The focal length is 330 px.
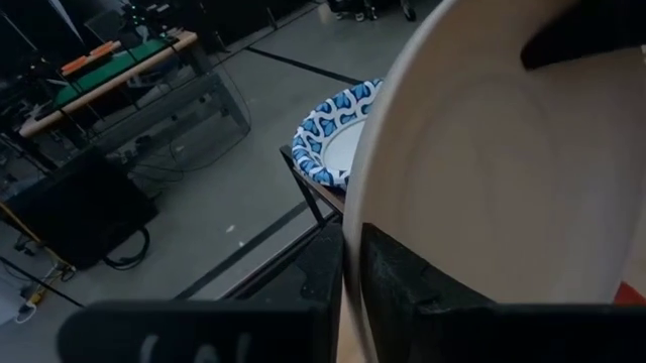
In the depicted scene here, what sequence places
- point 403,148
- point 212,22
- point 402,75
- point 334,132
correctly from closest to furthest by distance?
point 402,75 < point 403,148 < point 334,132 < point 212,22

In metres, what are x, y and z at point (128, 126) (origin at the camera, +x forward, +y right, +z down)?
(2.469, -1.496, -0.441)

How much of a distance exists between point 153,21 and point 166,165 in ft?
3.979

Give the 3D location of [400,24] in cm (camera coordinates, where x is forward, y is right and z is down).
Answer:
(336.0, 77.4, -165.2)

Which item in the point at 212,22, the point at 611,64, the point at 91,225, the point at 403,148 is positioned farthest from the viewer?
the point at 212,22

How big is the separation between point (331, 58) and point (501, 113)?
3.353 m

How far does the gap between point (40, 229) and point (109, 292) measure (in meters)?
0.500

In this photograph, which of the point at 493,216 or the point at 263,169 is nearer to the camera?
the point at 493,216

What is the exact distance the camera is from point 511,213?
16.4 centimetres

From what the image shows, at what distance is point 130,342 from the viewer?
0.035 metres

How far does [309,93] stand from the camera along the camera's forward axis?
2862 millimetres

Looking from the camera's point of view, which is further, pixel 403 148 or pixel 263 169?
pixel 263 169

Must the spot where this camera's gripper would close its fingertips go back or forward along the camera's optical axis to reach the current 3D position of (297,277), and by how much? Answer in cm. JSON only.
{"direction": "back", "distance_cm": 4.1}

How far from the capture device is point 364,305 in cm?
9.8

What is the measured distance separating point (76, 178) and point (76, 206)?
6.21 inches

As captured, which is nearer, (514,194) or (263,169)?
(514,194)

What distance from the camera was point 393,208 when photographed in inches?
4.80

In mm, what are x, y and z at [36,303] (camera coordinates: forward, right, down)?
(1946, -1733, 713)

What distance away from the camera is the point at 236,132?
2.769 meters

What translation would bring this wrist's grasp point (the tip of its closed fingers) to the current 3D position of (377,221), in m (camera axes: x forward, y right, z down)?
(0.005, 0.008, -0.006)

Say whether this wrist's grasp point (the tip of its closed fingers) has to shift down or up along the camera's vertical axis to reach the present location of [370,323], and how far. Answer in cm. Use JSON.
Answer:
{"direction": "down", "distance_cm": 2.0}

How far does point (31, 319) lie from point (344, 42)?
338.3 cm

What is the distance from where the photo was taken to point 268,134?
255.7 centimetres

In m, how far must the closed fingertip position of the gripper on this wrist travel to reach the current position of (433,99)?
0.064

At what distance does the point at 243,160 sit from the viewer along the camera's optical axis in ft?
7.859

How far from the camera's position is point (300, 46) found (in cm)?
386.0

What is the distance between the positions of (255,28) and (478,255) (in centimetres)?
525.3
